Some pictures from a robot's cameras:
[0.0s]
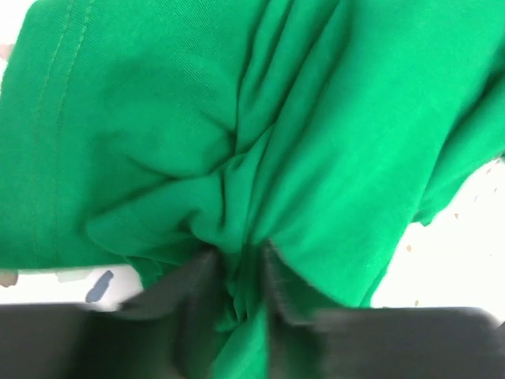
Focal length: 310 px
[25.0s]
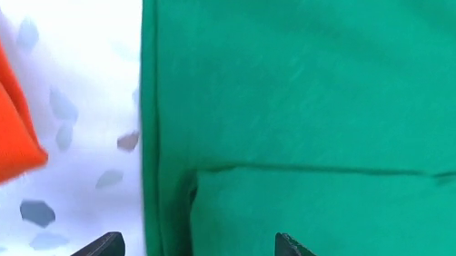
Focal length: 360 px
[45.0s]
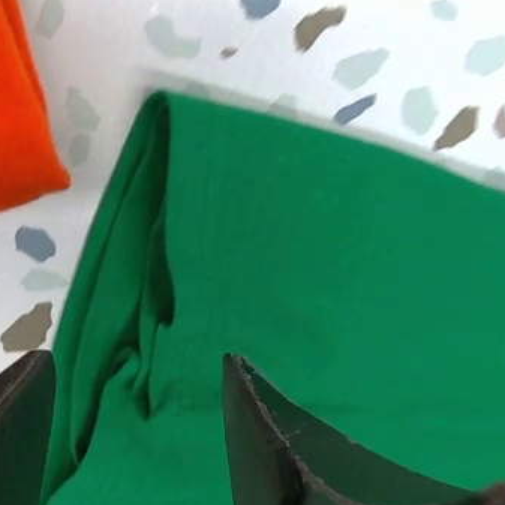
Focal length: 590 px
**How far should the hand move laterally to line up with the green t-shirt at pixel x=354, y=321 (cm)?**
9.0 to the right

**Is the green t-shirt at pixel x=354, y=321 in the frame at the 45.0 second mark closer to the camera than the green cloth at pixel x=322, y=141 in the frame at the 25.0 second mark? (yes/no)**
No

